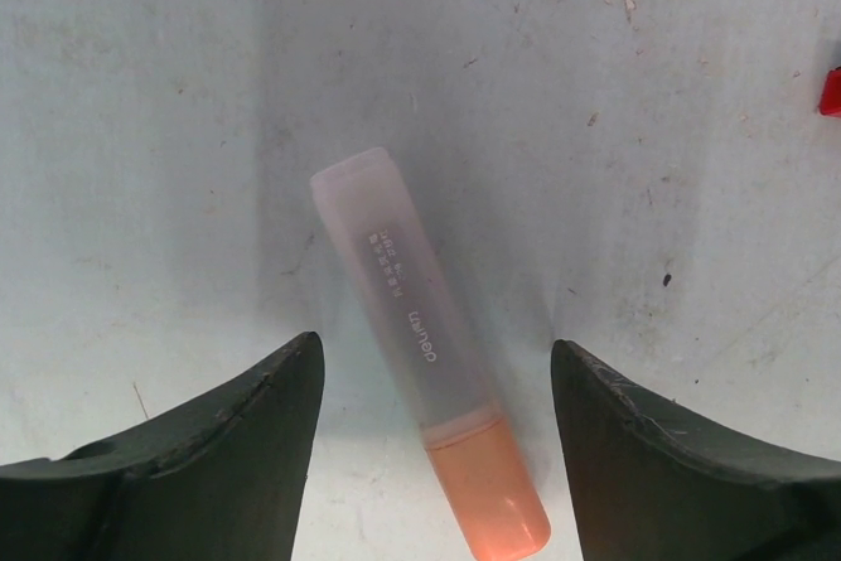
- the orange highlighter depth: 5.4 inches.
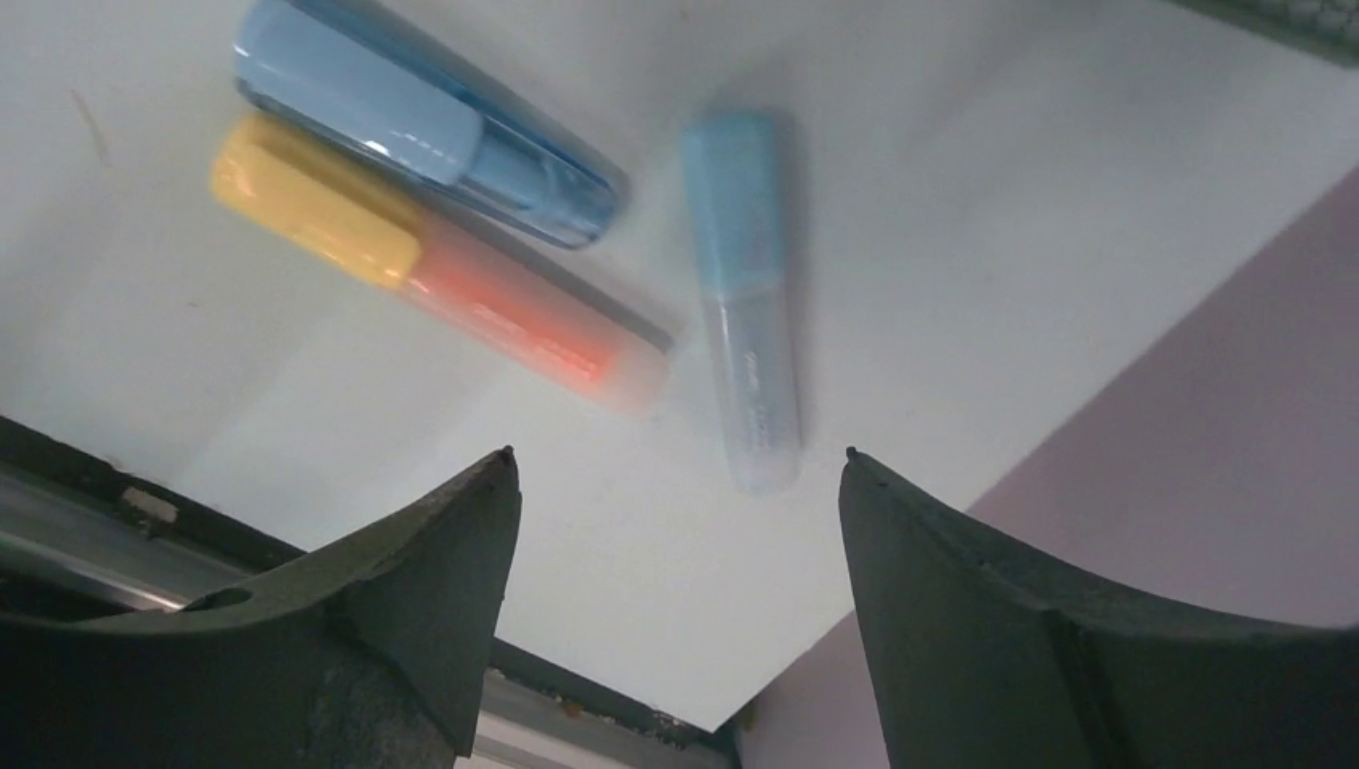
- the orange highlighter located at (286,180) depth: 5.9 inches.
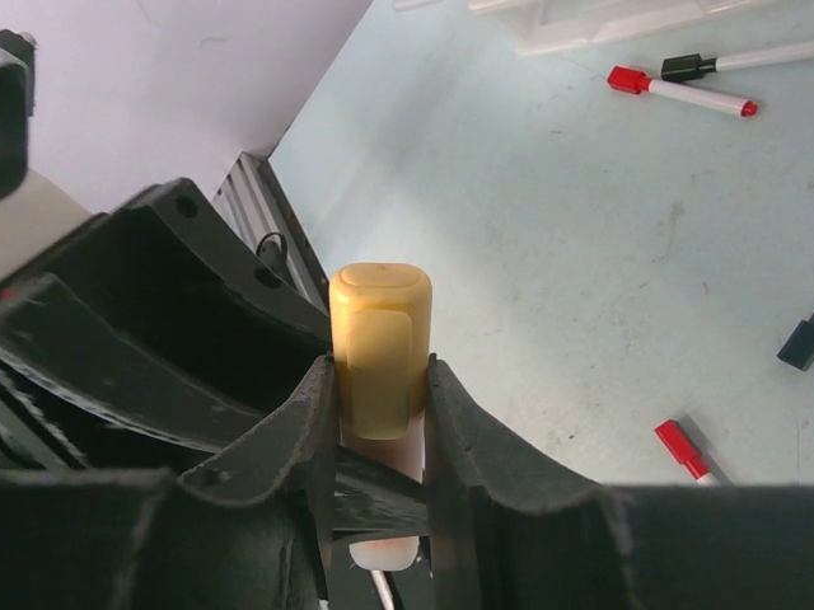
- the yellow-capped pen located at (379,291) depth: 4.7 inches.
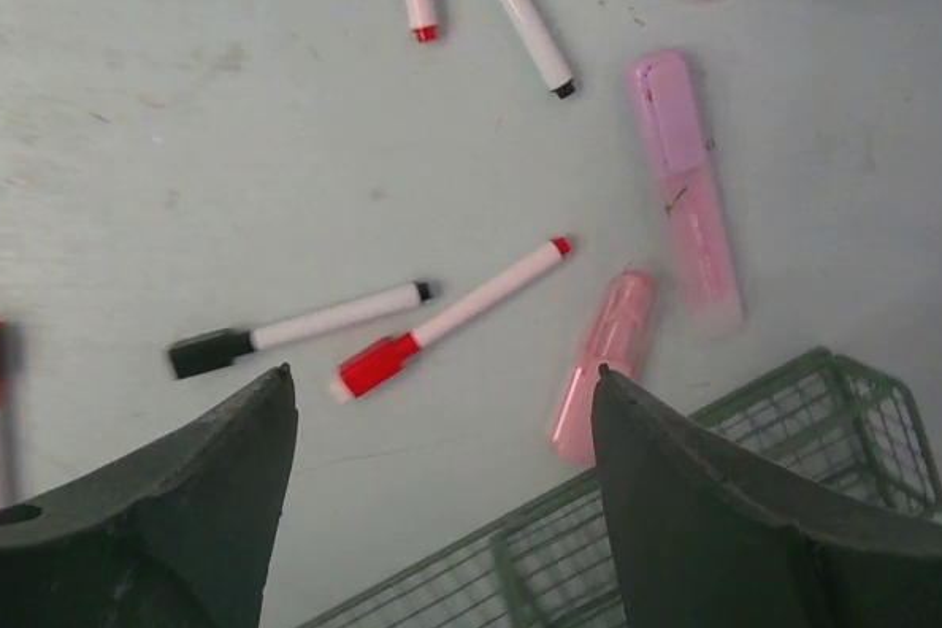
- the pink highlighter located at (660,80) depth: 9.8 inches.
